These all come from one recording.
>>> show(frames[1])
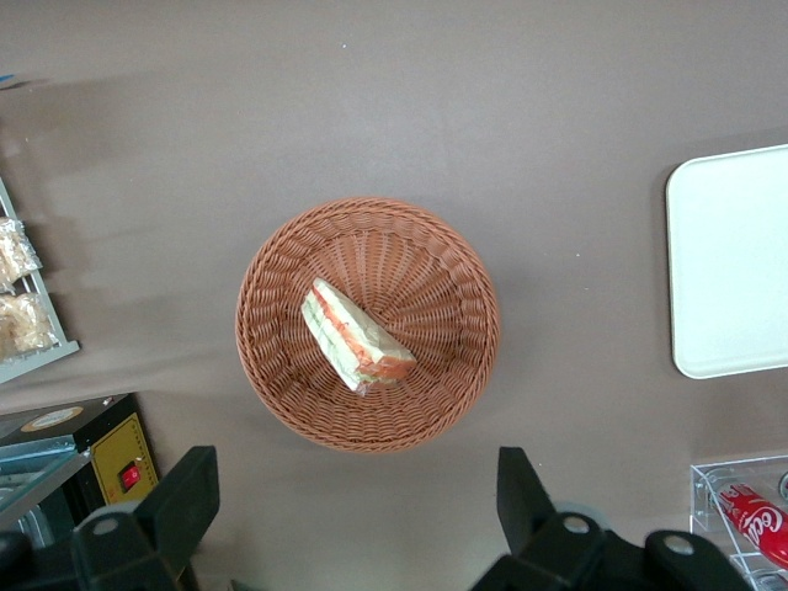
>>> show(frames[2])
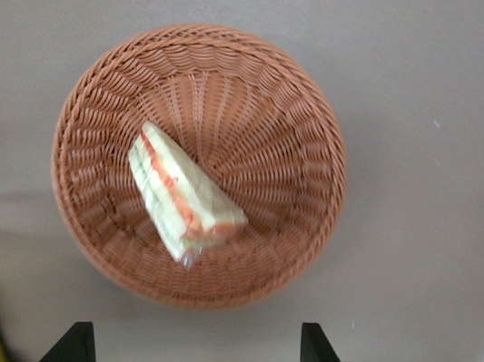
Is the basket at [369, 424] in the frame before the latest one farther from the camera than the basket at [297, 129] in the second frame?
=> Yes
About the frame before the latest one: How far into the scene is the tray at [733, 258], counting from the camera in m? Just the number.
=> 0.562
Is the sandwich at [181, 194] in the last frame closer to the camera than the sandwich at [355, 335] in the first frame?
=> Yes
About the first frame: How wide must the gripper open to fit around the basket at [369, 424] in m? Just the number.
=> 0.291
